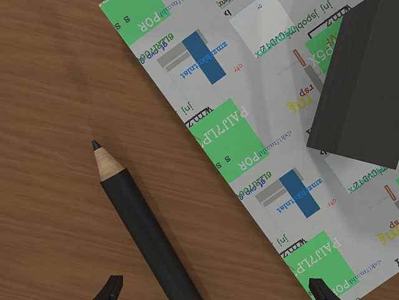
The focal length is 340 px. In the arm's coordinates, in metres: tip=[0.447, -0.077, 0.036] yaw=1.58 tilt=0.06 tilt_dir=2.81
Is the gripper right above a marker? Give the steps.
Marker: pixel (144, 227)
Spot straight below the gripper: (209, 236)
Gap right in the image ≈ -0.040 m
Gap up in the image ≈ 0.011 m
Image right, in the arm's axes = (cos(yaw), sin(yaw)) = (cos(1.58), sin(1.58)) = (-0.009, 1.000)
Image up, in the arm's axes = (-sin(yaw), cos(yaw)) = (-1.000, -0.009)
Move = gap right × image right + gap up × image up = -0.040 × (-0.009, 1.000) + 0.011 × (-1.000, -0.009) = (-0.011, -0.040) m
Goal = tip + move = (0.447, -0.077) + (-0.011, -0.040) = (0.436, -0.117) m
Length of the move = √((-0.011)² + (-0.040)²) = 0.041 m
Lined up (within 0.02 m)? 0.041 ≥ 0.02, so no
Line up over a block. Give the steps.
Block: pixel (362, 88)
Spot straight below the gripper: (209, 236)
Gap right in the image ≈ 0.064 m
Gap up in the image ≈ 0.091 m
Image right, in the arm's axes = (cos(yaw), sin(yaw)) = (cos(1.58), sin(1.58)) = (-0.009, 1.000)
Image up, in the arm's axes = (-sin(yaw), cos(yaw)) = (-1.000, -0.009)
Move = gap right × image right + gap up × image up = 0.064 × (-0.009, 1.000) + 0.091 × (-1.000, -0.009) = (-0.092, 0.063) m
Goal = tip + move = (0.447, -0.077) + (-0.092, 0.063) = (0.355, -0.014) m
Length of the move = √((-0.092)² + 0.063²) = 0.112 m
Lined up before moving (within 0.02 m)? 0.112 ≥ 0.02, so no
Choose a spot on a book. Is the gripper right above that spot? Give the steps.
Book: pixel (265, 124)
Spot straight below the gripper: (209, 236)
Gap right in the image ≈ 0.030 m
Gap up in the image ≈ 0.074 m
Image right, in the arm's axes = (cos(yaw), sin(yaw)) = (cos(1.58), sin(1.58)) = (-0.009, 1.000)
Image up, in the arm's axes = (-sin(yaw), cos(yaw)) = (-1.000, -0.009)
Move = gap right × image right + gap up × image up = 0.030 × (-0.009, 1.000) + 0.074 × (-1.000, -0.009) = (-0.074, 0.029) m
Goal = tip + move = (0.447, -0.077) + (-0.074, 0.029) = (0.373, -0.048) m
Length of the move = √((-0.074)² + 0.029²) = 0.079 m
Lined up (within 0.02 m)? 0.079 ≥ 0.02, so no
